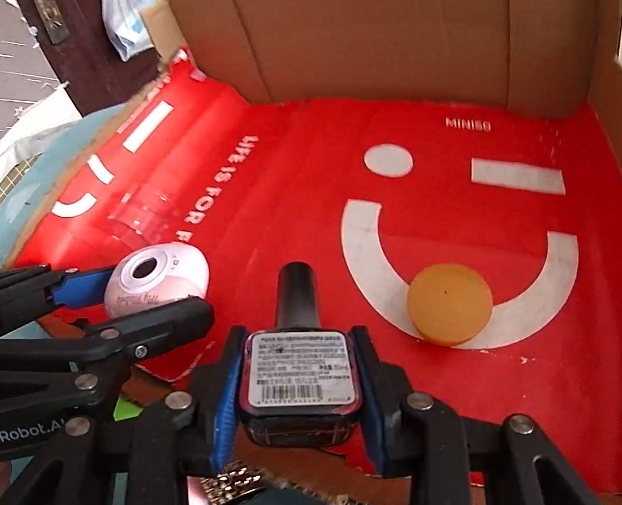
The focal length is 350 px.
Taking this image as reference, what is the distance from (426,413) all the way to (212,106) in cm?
30.0

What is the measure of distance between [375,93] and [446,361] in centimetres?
21.8

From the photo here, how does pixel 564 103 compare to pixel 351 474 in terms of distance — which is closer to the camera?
pixel 351 474

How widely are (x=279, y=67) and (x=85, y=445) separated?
0.30 m

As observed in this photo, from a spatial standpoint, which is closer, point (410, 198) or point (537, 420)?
point (537, 420)

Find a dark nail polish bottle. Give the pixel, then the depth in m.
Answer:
(299, 371), 0.094 m

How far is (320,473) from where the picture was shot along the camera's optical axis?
95 millimetres

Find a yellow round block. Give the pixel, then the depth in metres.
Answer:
(449, 303), 0.135 metres

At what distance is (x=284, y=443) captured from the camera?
0.293 feet

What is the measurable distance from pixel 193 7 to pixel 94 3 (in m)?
0.81

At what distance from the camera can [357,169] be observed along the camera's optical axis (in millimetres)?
221

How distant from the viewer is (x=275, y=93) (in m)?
0.30

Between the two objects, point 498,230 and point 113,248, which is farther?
point 113,248

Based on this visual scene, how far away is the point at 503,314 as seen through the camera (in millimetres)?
143

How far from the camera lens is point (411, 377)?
0.451 feet

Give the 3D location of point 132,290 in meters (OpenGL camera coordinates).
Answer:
(-0.080, -0.017, -0.139)

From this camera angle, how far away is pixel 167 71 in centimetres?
26.5

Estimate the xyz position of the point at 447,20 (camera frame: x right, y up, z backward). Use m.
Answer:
(0.097, 0.161, -0.189)

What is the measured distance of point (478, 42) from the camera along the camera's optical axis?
19.2 cm
